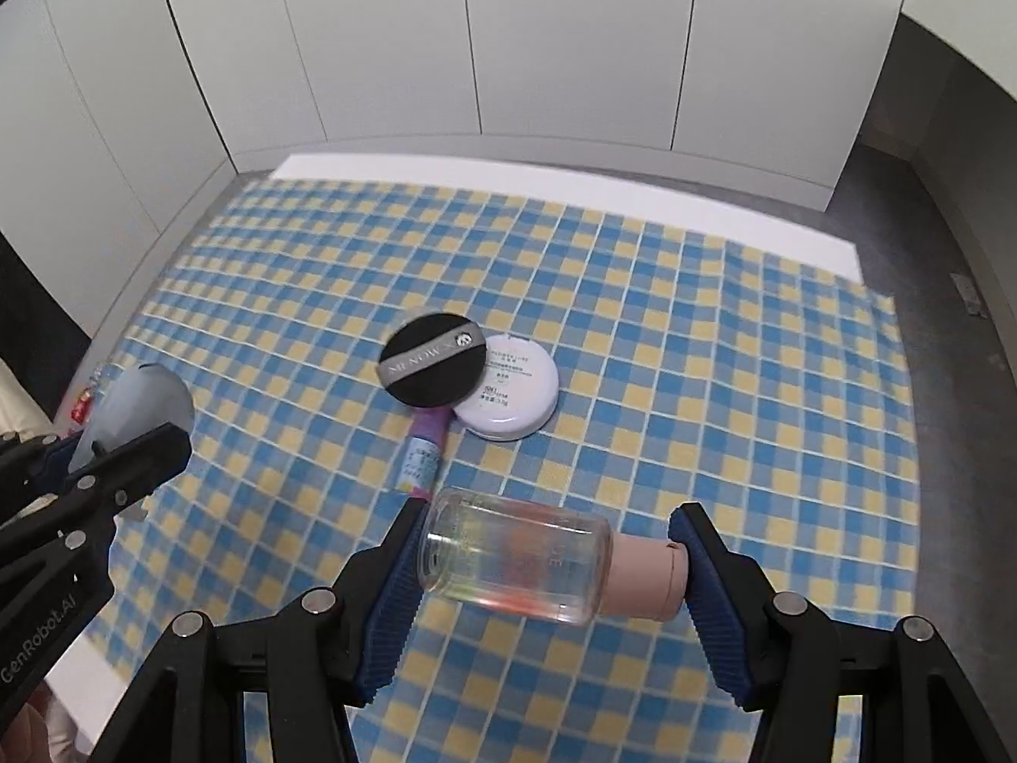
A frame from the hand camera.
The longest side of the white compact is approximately 5.6 cm.
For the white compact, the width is 3.9 cm.
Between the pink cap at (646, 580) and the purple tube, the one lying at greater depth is the purple tube.
